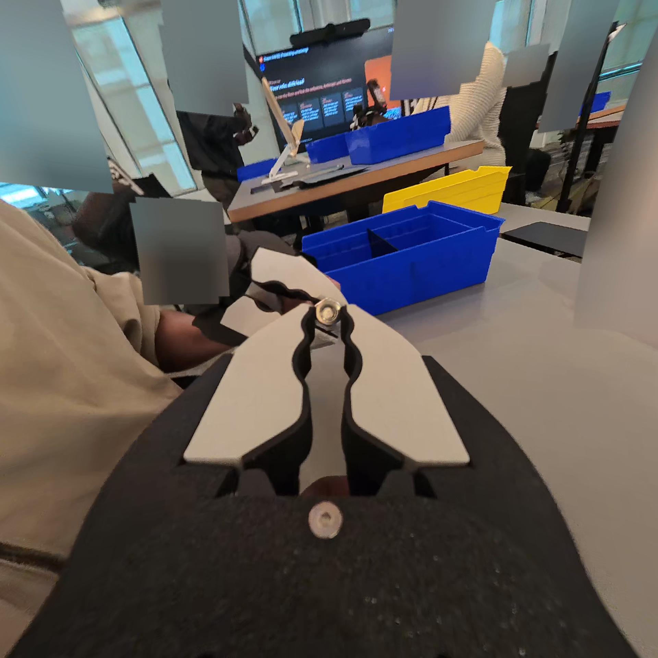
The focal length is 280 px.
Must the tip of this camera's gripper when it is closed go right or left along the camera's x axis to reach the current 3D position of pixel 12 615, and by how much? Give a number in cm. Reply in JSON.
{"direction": "left", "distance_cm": 17.2}

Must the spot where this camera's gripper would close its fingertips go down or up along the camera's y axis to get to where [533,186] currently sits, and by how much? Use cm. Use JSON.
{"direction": "up", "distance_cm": 117.7}

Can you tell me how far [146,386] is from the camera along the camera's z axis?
1.020 ft

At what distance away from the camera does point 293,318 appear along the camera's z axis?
0.373 ft

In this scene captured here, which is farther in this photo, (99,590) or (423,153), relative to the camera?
(423,153)

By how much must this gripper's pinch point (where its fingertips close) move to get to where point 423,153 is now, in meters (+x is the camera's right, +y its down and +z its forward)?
(0.285, -0.520, 0.688)

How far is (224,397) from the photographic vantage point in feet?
0.256

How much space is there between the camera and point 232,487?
6.1 cm

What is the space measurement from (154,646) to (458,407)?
73mm

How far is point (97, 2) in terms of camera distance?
2.988m

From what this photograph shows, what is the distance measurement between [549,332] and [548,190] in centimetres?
375.6

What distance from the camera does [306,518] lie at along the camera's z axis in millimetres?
49

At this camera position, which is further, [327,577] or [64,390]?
[64,390]

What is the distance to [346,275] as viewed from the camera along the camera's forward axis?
15.37 inches

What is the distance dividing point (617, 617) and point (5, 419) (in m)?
0.395

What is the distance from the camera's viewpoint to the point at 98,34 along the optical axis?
331.7cm

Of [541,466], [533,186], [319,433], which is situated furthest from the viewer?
[533,186]

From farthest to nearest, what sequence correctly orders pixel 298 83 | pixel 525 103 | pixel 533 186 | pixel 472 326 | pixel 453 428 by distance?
pixel 298 83, pixel 533 186, pixel 525 103, pixel 472 326, pixel 453 428

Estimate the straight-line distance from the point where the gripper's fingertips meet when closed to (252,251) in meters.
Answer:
0.108

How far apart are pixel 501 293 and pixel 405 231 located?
0.241 m

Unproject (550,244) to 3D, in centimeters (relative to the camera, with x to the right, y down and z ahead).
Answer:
(41.8, -15.9, 52.1)

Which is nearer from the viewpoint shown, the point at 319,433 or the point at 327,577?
the point at 327,577

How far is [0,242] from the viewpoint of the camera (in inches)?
9.12

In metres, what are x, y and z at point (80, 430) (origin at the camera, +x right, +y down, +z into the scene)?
(-0.201, 0.082, 0.224)

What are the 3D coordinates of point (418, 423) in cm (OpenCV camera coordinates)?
(2.3, 2.4, 7.1)

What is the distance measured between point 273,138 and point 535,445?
4957 millimetres
